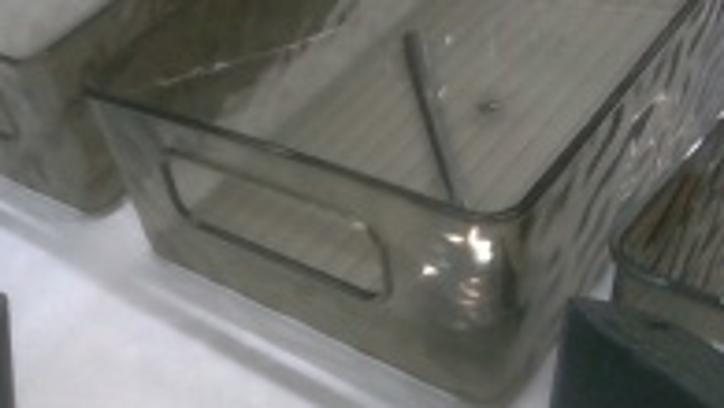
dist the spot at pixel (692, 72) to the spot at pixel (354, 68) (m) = 0.157
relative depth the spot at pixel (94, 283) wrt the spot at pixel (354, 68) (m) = -0.088
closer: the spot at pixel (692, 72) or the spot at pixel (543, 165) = spot at pixel (692, 72)
